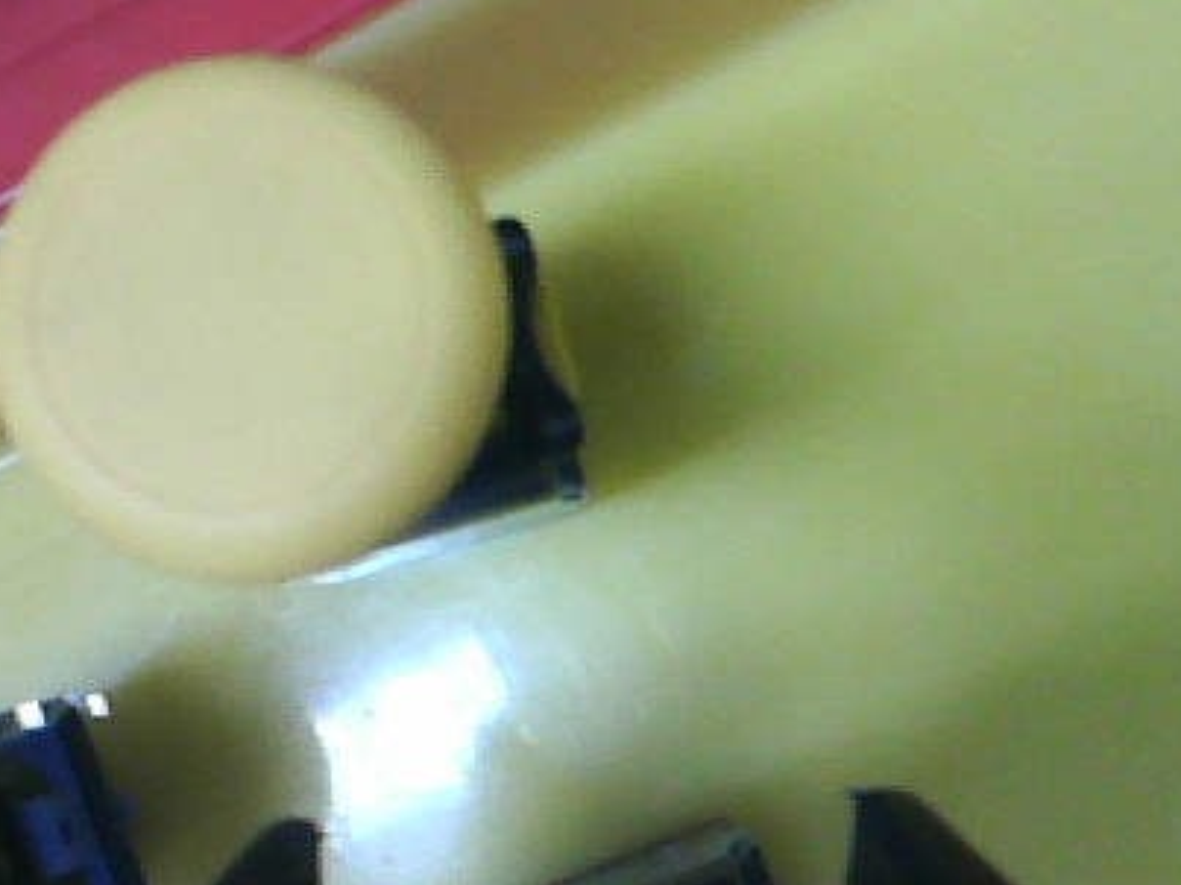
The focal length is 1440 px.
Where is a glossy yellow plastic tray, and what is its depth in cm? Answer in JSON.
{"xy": [1033, 230], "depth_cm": 17.7}
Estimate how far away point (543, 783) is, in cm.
17.7
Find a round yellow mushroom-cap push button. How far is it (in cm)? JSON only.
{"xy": [250, 288], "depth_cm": 10.5}
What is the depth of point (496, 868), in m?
0.177
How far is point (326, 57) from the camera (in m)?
0.156
